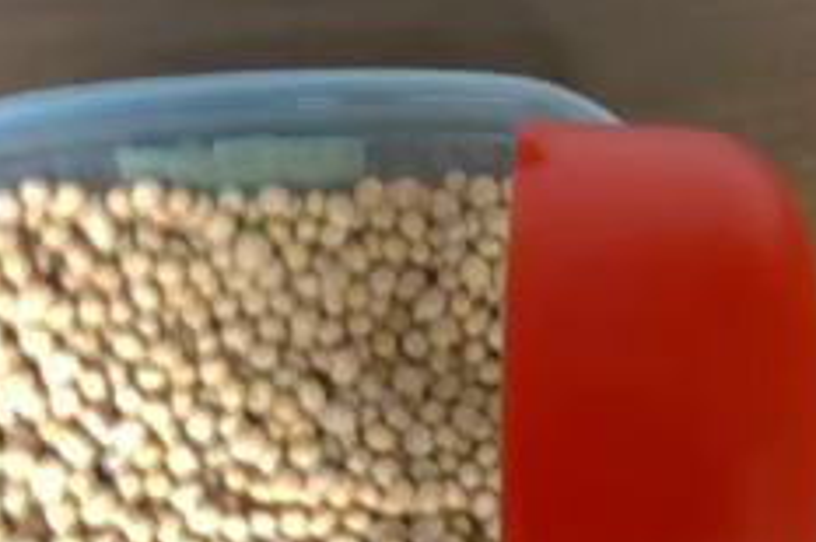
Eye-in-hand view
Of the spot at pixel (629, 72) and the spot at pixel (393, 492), the spot at pixel (393, 492) is higher.
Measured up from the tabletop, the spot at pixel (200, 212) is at 5.3 centimeters.
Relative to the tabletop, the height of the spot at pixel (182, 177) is 5.6 centimeters.
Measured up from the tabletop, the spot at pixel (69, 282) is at 5.4 centimeters.
